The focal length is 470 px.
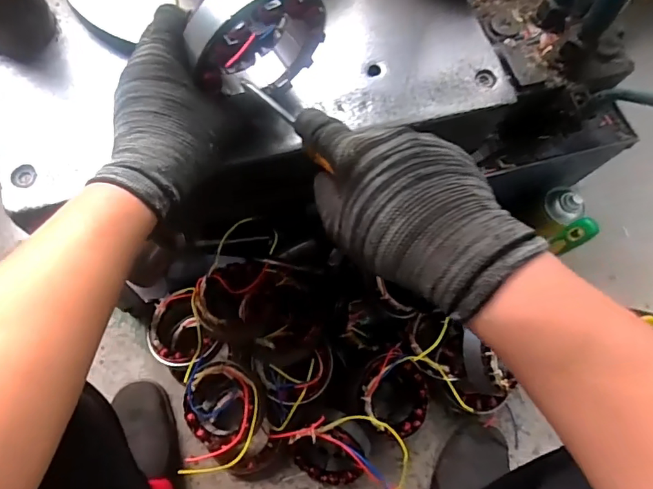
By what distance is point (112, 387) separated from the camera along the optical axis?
722 millimetres

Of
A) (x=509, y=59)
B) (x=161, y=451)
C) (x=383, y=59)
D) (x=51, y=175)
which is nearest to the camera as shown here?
(x=51, y=175)

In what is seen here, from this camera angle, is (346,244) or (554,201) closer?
(346,244)

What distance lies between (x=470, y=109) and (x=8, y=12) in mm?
414

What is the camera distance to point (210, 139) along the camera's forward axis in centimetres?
33.6

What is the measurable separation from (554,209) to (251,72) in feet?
1.782

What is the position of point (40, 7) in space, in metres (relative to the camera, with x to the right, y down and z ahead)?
(-0.256, -0.213, 0.381)

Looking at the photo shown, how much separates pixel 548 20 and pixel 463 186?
41.7 centimetres

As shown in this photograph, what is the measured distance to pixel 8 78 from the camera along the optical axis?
0.395 metres

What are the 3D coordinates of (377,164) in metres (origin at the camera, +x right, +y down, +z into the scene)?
(0.029, -0.049, 0.290)

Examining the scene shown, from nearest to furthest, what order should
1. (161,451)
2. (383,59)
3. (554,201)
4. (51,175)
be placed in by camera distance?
(51,175), (383,59), (161,451), (554,201)

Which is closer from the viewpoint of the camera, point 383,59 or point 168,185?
point 168,185

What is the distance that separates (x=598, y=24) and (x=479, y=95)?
20.2 cm

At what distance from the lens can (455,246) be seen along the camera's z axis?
10.71 inches

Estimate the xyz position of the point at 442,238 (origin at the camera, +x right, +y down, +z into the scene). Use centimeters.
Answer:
(6.2, -0.4, 27.4)

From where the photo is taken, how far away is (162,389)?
0.721 m

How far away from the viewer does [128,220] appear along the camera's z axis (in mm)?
286

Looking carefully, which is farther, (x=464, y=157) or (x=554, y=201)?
(x=554, y=201)

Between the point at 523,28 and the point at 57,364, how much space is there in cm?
61.3

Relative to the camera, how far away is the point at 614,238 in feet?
3.181

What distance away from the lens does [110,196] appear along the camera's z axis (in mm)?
283

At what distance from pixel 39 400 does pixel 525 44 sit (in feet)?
2.010

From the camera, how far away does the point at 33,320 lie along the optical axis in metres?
0.224
